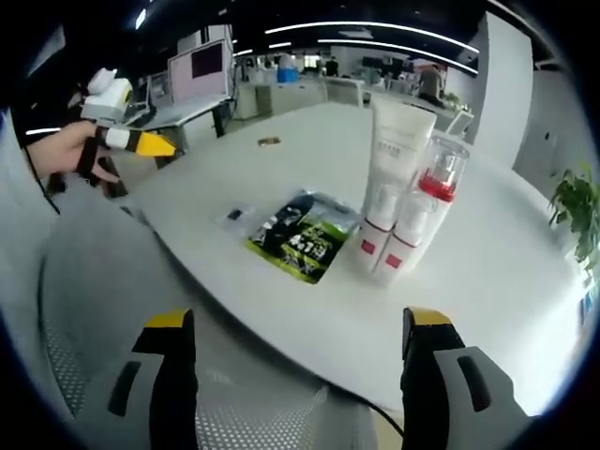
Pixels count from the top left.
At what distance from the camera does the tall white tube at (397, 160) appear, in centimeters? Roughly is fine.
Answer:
16 centimeters.
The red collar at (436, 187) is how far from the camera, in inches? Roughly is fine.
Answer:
6 inches.
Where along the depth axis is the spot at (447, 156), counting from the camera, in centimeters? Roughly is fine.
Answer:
13 centimeters.
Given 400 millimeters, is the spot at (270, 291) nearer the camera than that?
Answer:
Yes.
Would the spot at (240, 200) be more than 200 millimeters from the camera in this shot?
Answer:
Yes.
